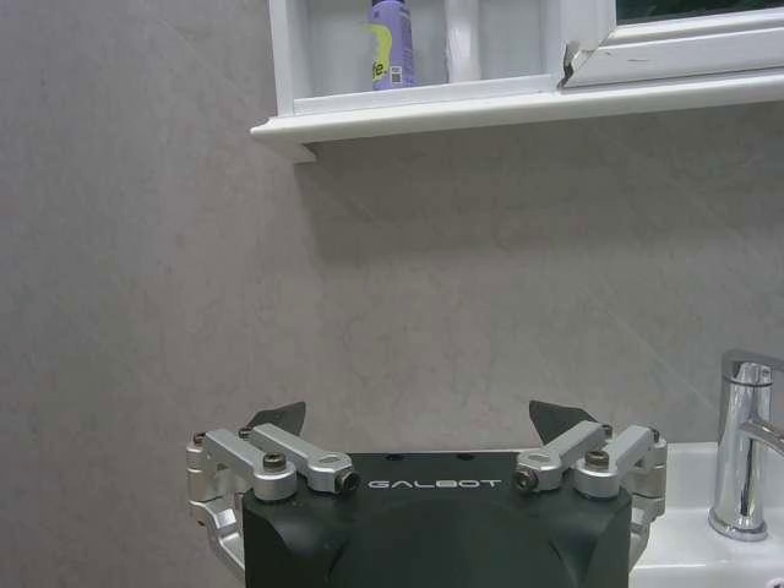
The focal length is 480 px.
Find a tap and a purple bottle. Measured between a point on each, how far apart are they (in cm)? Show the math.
Tap: pixel (747, 431), depth ≈ 47.5 cm
Purple bottle: pixel (390, 17), depth ≈ 48.4 cm
Gap across the image ≈ 54.8 cm
Depth gap = 48.4 - 47.5 = 0.9 cm
Total distance = √(gap across the image² + depth gap²) = √(54.8² + 0.9²) = 54.8 cm
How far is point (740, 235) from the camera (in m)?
0.543
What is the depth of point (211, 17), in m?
0.582
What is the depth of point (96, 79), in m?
0.604
